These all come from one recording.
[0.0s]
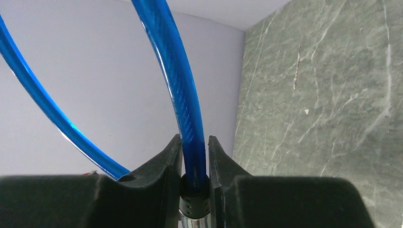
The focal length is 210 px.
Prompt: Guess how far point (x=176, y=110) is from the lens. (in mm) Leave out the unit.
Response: 104

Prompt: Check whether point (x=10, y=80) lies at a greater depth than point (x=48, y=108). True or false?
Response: true

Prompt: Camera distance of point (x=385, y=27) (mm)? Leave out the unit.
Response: 296

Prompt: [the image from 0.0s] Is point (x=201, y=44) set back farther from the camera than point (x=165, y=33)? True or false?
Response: true

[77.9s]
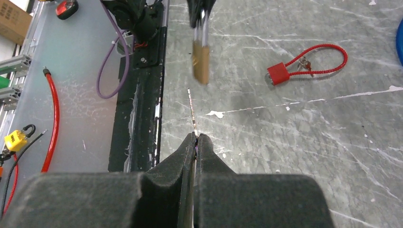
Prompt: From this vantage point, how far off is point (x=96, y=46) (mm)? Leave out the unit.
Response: 600

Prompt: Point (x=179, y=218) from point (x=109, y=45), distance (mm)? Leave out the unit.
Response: 624

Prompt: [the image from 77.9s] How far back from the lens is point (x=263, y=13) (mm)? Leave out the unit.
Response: 454

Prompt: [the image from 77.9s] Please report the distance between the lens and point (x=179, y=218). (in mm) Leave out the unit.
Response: 63

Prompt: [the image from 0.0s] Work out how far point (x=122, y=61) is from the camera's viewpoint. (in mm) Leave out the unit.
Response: 636

